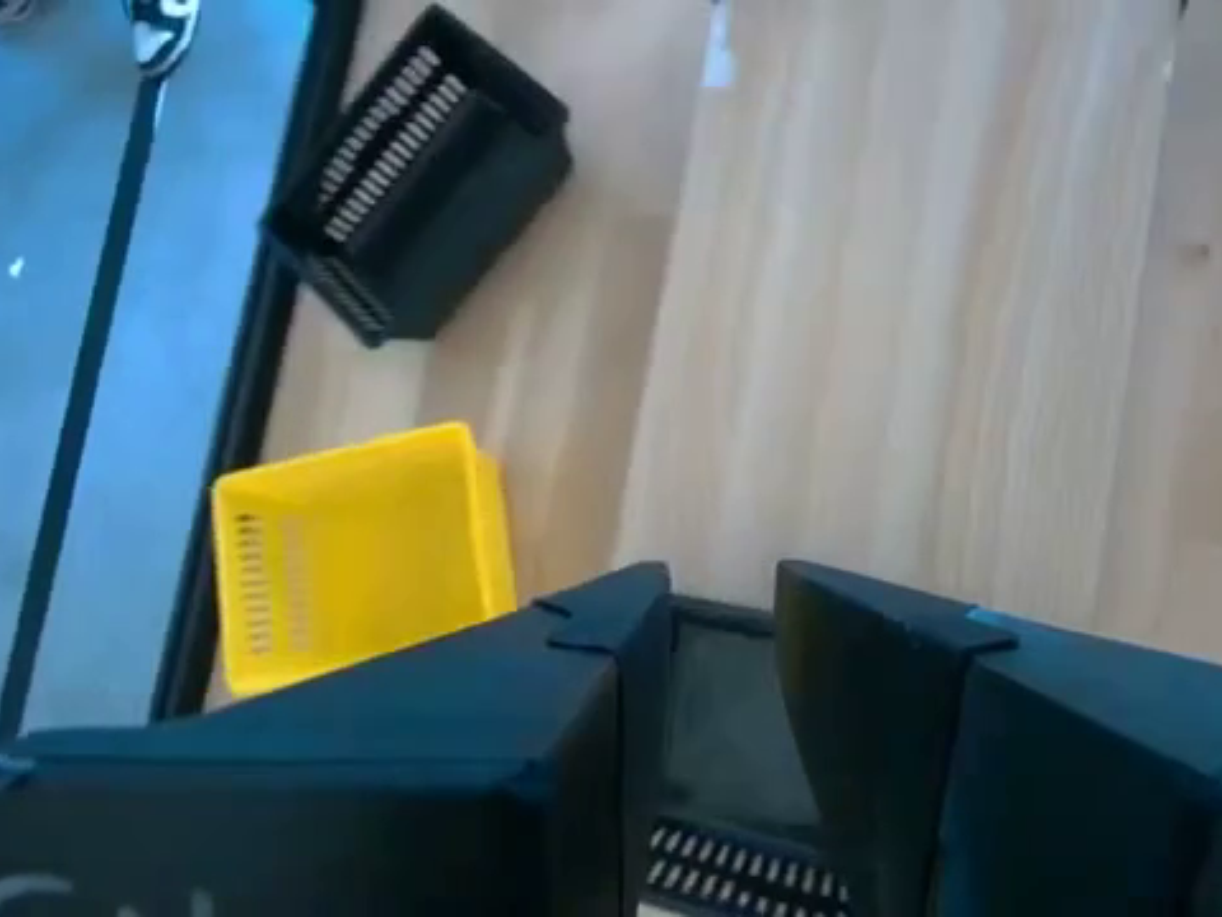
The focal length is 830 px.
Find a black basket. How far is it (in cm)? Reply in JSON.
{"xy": [439, 169], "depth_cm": 49.7}
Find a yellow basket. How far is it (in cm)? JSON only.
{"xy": [365, 569], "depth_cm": 46.5}
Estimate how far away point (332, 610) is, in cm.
46.6
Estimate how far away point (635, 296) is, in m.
0.456
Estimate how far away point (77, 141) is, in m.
1.780
